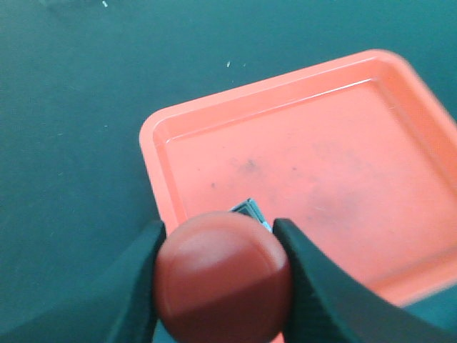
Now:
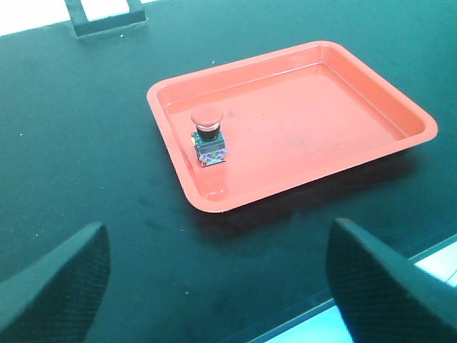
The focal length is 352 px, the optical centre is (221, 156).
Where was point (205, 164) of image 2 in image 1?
hidden
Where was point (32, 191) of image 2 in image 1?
out of view
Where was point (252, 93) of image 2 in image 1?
[279, 128]
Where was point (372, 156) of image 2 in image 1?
[439, 279]
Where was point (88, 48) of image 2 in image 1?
[60, 24]
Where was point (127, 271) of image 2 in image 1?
out of view
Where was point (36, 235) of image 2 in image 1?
out of view
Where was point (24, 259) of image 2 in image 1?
out of view
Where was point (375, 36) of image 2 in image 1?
[447, 33]
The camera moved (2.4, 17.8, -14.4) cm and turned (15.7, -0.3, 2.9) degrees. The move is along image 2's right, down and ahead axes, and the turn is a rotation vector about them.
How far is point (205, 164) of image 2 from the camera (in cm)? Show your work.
Same point in image 1: hidden, so can't triangulate
Depth by eye ≈ 45.6 cm
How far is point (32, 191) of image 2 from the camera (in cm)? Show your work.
Same point in image 1: out of view, so can't triangulate
Depth by eye ≈ 44.8 cm
